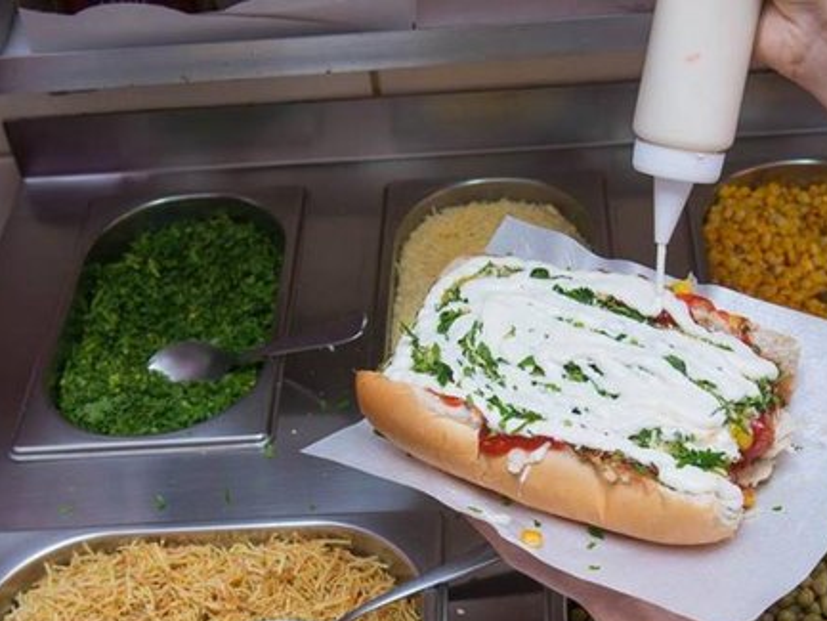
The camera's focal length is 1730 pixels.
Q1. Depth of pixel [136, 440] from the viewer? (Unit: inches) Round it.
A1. Approx. 41 inches

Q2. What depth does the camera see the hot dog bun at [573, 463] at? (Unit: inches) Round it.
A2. Approx. 34 inches

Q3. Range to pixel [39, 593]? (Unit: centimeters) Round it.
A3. Approx. 96 centimeters

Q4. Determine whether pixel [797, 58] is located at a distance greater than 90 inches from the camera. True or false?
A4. False

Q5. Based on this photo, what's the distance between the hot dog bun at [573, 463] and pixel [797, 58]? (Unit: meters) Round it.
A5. Approx. 0.24 meters

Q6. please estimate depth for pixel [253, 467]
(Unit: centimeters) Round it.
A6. Approx. 101 centimeters

